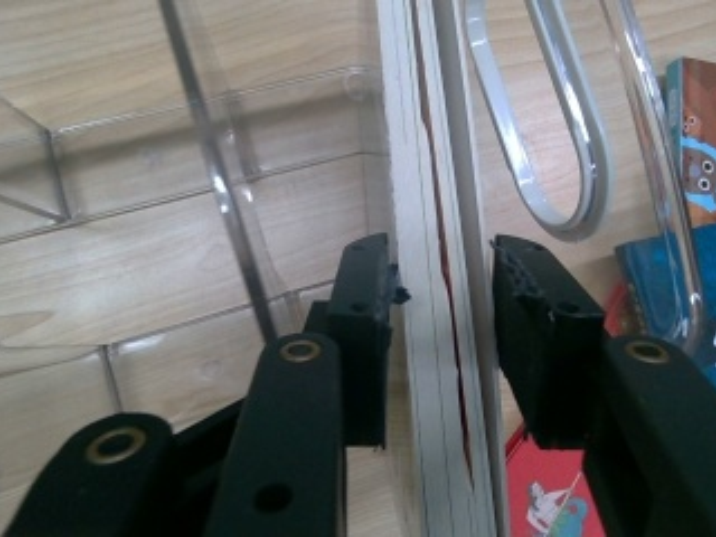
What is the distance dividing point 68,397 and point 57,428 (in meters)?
0.013

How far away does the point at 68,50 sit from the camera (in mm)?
230

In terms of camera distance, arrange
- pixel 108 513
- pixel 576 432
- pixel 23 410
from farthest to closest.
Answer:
pixel 23 410, pixel 576 432, pixel 108 513

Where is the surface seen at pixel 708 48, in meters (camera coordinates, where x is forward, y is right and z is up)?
(0.254, 0.194, 0.123)

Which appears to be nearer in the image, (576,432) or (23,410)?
(576,432)

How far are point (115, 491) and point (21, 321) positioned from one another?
0.662 ft

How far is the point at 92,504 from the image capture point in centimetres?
5.1

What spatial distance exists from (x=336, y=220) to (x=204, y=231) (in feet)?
0.196

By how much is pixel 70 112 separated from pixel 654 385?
251 millimetres

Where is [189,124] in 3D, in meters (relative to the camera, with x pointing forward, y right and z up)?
(0.230, -0.077, 0.067)

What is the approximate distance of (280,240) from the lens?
22.7cm

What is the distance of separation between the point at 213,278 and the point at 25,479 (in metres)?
0.111

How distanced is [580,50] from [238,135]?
18.2 centimetres

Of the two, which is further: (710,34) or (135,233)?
(710,34)

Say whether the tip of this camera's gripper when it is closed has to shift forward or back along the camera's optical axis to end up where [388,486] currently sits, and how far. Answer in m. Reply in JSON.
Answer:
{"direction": "forward", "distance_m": 0.109}

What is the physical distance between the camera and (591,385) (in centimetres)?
7.6

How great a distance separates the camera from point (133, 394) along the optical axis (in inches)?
8.51

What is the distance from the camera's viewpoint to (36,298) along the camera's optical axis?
0.218m

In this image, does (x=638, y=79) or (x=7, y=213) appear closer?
(x=638, y=79)

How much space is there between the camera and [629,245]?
21.2 cm

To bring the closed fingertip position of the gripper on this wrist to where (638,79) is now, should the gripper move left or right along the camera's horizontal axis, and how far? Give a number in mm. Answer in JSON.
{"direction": "right", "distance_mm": 35}

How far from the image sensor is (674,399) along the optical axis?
60 millimetres

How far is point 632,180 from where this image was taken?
0.799ft

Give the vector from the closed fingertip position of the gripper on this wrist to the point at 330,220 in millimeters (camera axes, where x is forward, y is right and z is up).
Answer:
(119, -31, 24)

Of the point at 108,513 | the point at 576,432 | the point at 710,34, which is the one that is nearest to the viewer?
the point at 108,513

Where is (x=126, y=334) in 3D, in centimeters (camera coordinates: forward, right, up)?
(21.9, -10.0, -2.9)

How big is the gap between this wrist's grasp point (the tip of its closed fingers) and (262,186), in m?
0.140
